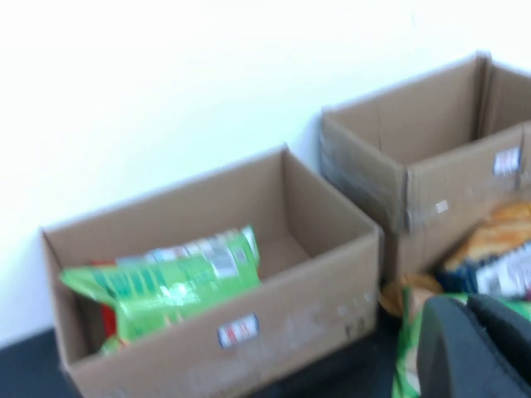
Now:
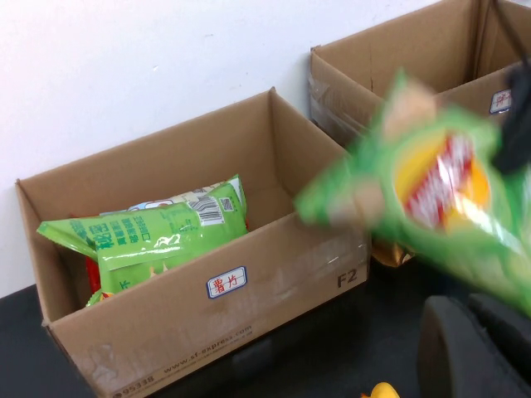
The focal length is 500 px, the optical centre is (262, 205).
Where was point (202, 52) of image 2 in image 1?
[220, 112]
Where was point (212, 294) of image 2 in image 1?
[224, 343]
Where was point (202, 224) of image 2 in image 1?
[217, 275]
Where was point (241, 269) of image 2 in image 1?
[253, 319]
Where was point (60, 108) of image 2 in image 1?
[87, 161]
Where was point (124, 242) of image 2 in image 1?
[142, 292]
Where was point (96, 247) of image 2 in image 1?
[115, 296]
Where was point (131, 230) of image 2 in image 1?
[149, 281]
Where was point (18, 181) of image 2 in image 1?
[43, 231]
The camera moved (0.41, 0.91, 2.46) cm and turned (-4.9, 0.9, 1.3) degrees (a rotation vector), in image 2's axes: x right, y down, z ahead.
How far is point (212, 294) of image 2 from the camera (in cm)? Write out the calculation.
Same point in image 1: (224, 343)
Lens distortion: small
Without the rotation = (224, 343) rotated by (4.9, -0.9, -1.3) degrees = (220, 299)
Parallax in x = 220 - 212 = 8 px, too small to triangulate
Depth ≈ 44.7 cm
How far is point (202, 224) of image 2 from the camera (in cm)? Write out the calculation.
Same point in image 1: (217, 275)
Lens distortion: small
Without the rotation = (217, 275) rotated by (4.9, -0.9, -1.3) degrees = (211, 233)
Parallax in x = 211 - 202 = 9 px, too small to triangulate
Depth ≈ 45.7 cm
